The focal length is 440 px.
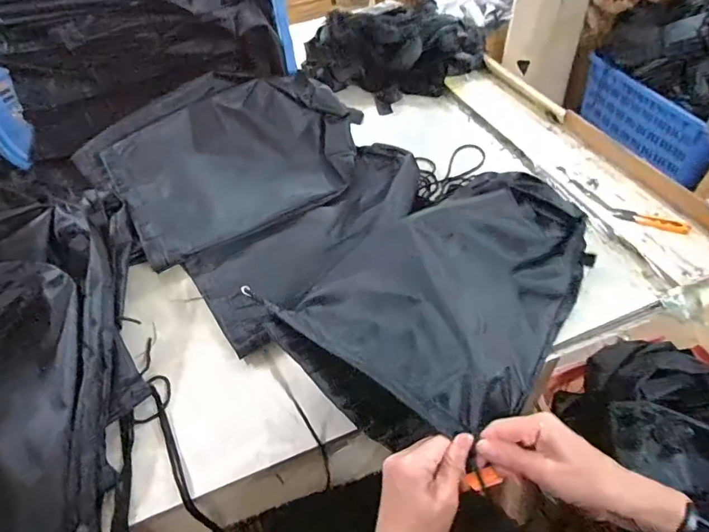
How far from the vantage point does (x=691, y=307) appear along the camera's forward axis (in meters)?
0.58

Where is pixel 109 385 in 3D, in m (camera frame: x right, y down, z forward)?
(-0.288, 0.140, 0.521)

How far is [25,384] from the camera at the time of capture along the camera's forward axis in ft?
1.72

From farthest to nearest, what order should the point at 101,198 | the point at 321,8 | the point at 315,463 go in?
the point at 321,8 → the point at 101,198 → the point at 315,463

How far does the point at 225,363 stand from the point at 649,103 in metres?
1.72

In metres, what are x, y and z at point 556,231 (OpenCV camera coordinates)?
(0.272, -0.047, 0.595)

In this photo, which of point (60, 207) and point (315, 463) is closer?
point (315, 463)

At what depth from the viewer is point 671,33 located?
158.7 cm

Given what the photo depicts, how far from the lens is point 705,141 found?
1.34m

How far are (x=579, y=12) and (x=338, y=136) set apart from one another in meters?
1.43

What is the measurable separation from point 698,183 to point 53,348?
1.76 m

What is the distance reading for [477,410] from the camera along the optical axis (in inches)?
15.94

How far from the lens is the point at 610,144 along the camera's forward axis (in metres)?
0.74

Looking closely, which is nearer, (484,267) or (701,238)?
(484,267)

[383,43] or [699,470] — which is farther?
[383,43]

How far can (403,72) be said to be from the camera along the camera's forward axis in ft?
3.17

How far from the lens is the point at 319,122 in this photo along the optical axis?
0.80 metres

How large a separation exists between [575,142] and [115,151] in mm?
786

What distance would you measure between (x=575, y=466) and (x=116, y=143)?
0.78 meters

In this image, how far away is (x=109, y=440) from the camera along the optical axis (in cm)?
51.5

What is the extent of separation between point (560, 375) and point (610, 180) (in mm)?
468

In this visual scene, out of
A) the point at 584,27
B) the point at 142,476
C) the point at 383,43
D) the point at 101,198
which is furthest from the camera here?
the point at 584,27

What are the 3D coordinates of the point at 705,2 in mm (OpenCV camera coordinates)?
(1285, -963, 1619)
